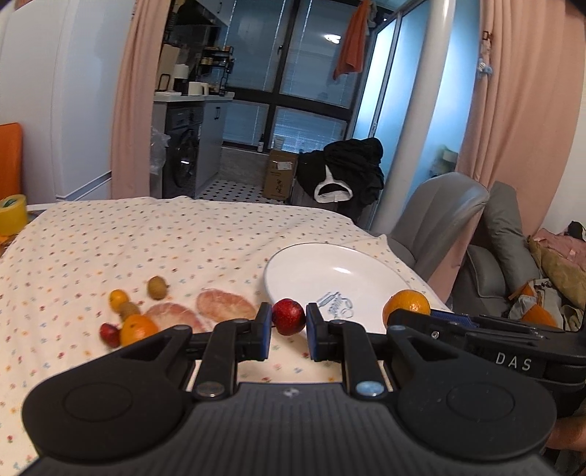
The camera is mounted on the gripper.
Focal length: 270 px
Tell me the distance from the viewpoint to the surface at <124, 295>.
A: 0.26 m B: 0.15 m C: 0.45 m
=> A
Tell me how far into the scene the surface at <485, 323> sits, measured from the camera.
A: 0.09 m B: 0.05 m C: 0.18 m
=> C
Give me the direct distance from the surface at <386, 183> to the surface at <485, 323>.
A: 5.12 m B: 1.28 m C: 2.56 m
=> B
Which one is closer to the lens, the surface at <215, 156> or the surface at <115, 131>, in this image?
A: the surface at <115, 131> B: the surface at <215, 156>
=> A
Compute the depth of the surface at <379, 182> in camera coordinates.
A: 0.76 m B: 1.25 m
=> B
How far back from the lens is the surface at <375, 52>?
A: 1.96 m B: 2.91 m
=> A
